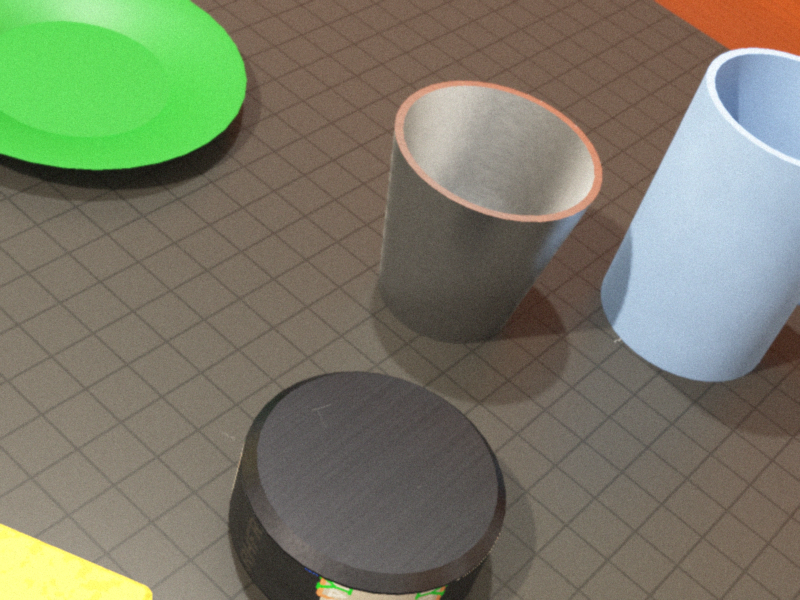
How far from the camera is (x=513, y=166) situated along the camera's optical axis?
19.85 inches

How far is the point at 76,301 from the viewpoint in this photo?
0.465m

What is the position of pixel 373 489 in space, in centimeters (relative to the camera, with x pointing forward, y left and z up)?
(39.5, 0.8, -5.8)

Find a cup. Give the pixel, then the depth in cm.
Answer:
[459, 243], 45.0 cm

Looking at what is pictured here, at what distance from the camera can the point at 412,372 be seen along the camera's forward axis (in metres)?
0.481

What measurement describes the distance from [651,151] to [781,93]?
123 mm

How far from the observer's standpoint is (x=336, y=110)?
0.582m

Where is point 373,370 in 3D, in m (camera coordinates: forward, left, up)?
(0.477, 0.010, -0.026)

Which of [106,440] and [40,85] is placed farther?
[40,85]

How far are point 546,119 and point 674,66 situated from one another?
0.218 metres

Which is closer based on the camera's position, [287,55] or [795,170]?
[795,170]

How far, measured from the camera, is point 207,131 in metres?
0.528

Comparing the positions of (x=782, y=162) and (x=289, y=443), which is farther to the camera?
(x=782, y=162)

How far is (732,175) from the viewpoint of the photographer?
0.454 m

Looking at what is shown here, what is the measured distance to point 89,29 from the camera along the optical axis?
1.880ft

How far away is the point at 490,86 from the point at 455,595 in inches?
7.74

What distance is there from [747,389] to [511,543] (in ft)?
0.457

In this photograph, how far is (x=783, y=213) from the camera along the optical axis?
454 mm
